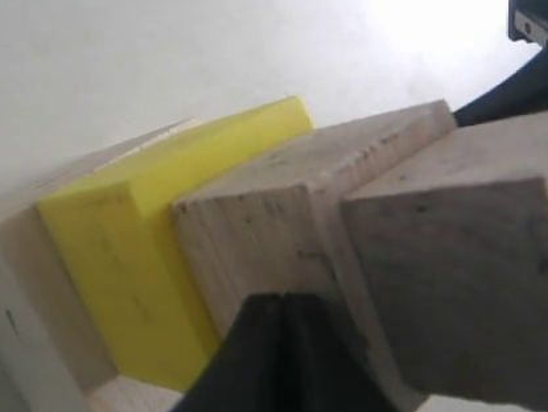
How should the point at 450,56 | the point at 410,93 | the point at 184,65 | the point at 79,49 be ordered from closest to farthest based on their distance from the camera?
1. the point at 79,49
2. the point at 184,65
3. the point at 410,93
4. the point at 450,56

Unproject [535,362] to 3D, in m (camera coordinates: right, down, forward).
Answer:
(0.039, 0.024, 0.100)

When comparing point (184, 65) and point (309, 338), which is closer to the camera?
point (309, 338)

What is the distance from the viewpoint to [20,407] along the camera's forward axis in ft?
0.862

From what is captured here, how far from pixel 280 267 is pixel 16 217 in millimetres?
99

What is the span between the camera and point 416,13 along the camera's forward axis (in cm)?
44.5

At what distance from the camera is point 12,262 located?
19.0 centimetres

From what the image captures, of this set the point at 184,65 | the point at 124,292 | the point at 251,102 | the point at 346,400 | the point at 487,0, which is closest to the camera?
the point at 346,400

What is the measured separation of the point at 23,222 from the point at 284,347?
0.119 metres

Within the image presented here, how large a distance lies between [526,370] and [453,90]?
1.275ft

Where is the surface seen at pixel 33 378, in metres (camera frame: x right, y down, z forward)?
(-0.084, 0.060, 0.233)

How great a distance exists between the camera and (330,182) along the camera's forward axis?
0.115 metres

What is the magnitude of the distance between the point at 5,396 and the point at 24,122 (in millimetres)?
110

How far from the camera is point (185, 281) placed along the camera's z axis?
0.152m

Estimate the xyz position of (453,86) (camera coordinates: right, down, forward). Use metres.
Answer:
(0.129, -0.086, 0.464)

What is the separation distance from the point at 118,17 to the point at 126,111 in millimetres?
45

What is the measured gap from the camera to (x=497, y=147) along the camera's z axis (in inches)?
4.26

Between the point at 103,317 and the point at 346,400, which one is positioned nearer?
the point at 346,400

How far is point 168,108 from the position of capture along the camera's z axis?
1.038ft

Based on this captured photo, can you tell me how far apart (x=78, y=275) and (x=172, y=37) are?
6.61 inches

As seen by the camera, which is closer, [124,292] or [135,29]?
[124,292]

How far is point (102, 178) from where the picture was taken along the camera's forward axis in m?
0.169

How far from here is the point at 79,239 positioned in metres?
0.179
